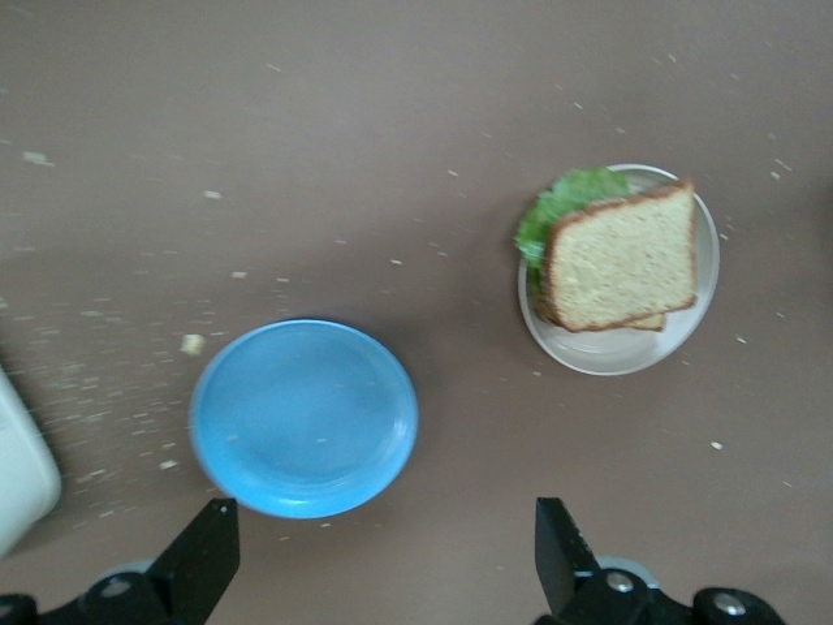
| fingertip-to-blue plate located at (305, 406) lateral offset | left: 4 inches |
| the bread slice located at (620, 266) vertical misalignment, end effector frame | up: 3 inches |
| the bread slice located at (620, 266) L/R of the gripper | right |
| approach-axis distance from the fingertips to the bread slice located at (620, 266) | 11 inches |
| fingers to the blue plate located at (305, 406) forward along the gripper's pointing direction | 12 inches |
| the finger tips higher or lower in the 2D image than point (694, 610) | higher |
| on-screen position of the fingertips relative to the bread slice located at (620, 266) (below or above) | below |
